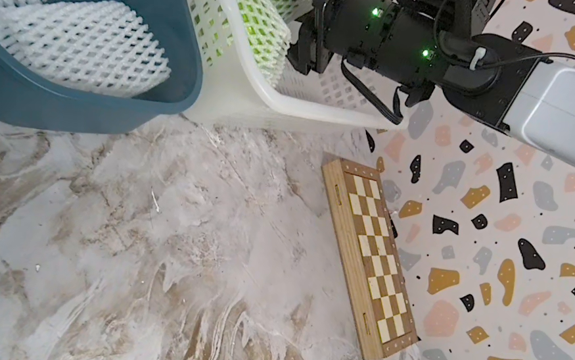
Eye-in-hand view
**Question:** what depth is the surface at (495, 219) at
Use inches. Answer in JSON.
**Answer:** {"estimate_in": 28.0}

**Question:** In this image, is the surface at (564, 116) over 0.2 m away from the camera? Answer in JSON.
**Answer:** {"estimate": true}

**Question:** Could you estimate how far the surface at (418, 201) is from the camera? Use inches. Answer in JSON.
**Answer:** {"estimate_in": 30.3}

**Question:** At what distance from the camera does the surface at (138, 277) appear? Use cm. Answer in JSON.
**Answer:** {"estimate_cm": 30.2}

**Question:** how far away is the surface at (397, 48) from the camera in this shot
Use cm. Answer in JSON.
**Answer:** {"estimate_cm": 43.3}

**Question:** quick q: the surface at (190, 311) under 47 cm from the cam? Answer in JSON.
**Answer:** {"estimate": true}

